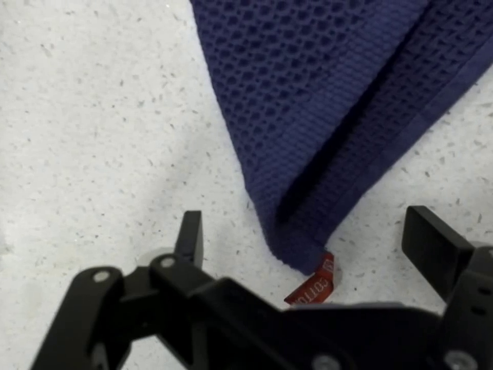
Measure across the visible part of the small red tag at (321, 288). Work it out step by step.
Actual span ≈ 1.4 cm
Endpoints: (309, 278), (329, 295)
Apparent span = sqrt((329 - 309)^2 + (295 - 278)^2) = 26 px
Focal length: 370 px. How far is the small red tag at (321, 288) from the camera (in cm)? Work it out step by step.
Depth = focal length * actual span / apparent span = 370 * 1.4 / 26 = 19.9 cm
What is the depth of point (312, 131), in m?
0.14
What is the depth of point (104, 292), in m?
0.10
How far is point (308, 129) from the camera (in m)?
0.14
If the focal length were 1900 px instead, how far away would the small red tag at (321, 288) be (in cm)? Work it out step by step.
Depth = focal length * actual span / apparent span = 1900 * 1.4 / 26 = 102.3 cm
